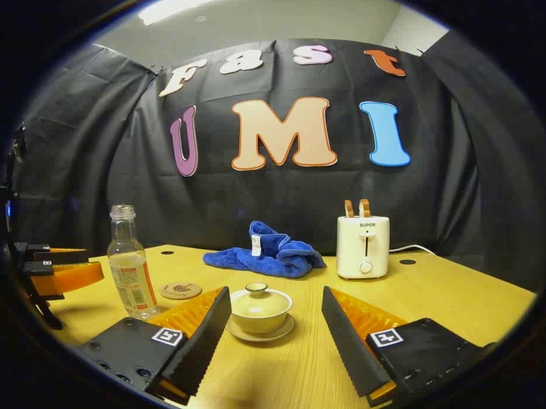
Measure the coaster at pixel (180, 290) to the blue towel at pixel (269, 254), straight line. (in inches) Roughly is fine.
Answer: 12 in.
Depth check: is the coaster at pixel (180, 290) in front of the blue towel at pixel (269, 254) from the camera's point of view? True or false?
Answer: True.
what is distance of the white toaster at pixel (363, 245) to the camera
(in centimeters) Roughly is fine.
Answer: 40 cm.
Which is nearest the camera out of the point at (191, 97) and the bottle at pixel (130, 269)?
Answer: The bottle at pixel (130, 269).
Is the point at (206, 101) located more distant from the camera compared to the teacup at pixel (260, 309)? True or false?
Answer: True.
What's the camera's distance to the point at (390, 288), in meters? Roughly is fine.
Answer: 0.32 m.
